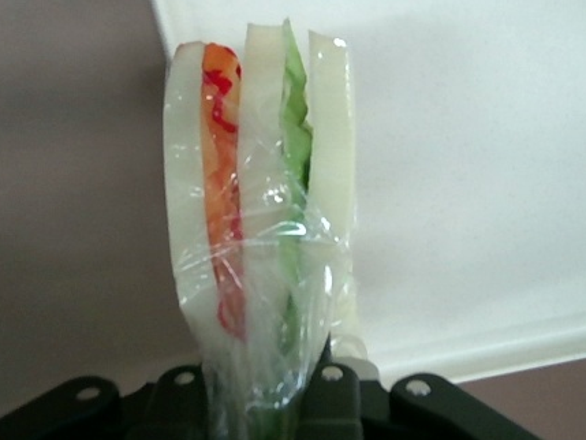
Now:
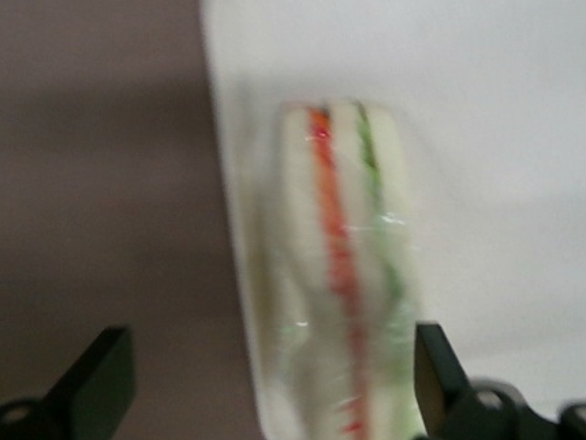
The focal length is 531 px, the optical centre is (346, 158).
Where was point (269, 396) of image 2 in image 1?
hidden
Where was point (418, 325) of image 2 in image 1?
on the gripper
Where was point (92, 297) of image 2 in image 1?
[60, 247]
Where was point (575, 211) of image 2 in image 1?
[572, 109]
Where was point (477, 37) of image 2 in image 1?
out of view
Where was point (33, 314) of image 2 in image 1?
[0, 272]
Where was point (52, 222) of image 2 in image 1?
[5, 170]
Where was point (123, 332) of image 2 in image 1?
on the gripper
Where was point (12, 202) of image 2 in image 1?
out of view
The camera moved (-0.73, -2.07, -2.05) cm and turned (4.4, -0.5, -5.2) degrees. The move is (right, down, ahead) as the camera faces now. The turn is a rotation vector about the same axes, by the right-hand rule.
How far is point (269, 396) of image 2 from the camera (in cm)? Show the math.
Same point in image 1: hidden, so can't triangulate
Depth by eye ≈ 27.5 cm
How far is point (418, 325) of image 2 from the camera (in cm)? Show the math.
Same point in image 1: it moves with the camera, so can't triangulate
Depth by eye ≈ 14.7 cm
